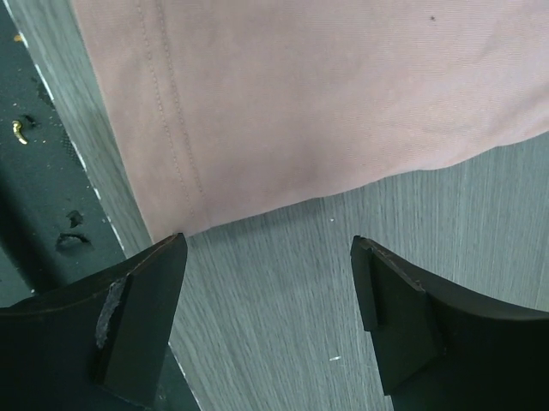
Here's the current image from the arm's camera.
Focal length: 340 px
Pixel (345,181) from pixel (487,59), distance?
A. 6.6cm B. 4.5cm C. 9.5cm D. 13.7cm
C. 9.5cm
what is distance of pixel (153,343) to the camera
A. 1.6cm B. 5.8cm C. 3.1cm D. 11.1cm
D. 11.1cm
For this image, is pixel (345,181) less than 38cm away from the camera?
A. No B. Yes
B. Yes
